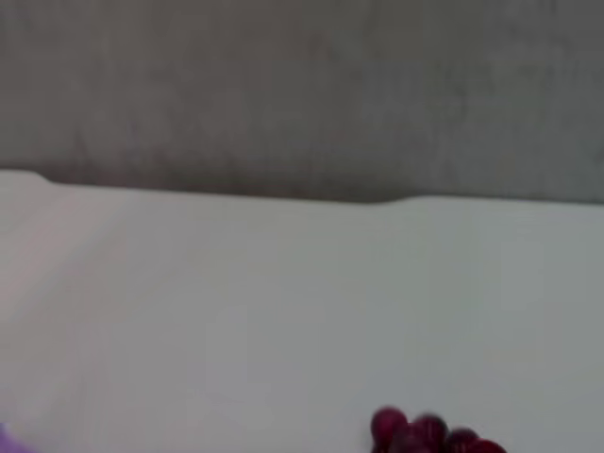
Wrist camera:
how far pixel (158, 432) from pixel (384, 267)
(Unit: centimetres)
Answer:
19.9
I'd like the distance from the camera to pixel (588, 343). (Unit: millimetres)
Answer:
348
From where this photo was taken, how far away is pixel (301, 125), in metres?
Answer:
0.517
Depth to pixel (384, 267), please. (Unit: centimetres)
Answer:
42.6
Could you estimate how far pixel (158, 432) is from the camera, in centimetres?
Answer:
30.5
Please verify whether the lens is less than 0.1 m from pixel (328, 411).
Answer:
nope
